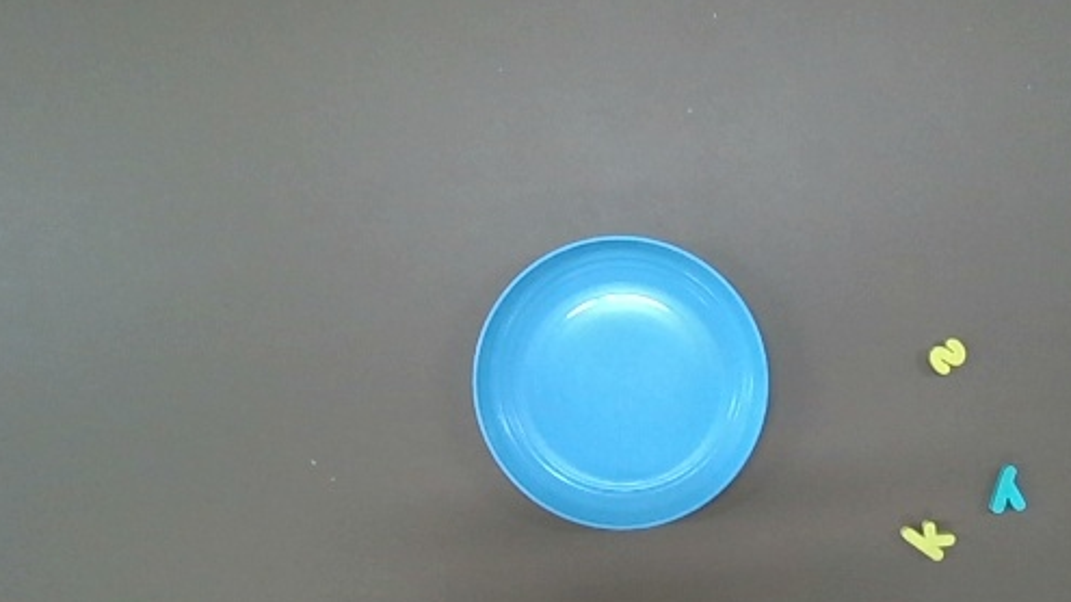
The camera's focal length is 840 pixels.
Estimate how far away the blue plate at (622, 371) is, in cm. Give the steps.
True size ≈ 19.6 cm
Opposite edges: (474, 383), (767, 383)
Size in the image = 767 - 474 = 293 px
Depth = focal length * true size / size in the image = 840 * 19.6 / 293 = 56.2 cm
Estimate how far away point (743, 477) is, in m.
0.591
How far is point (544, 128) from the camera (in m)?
0.574
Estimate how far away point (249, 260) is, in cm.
58.4
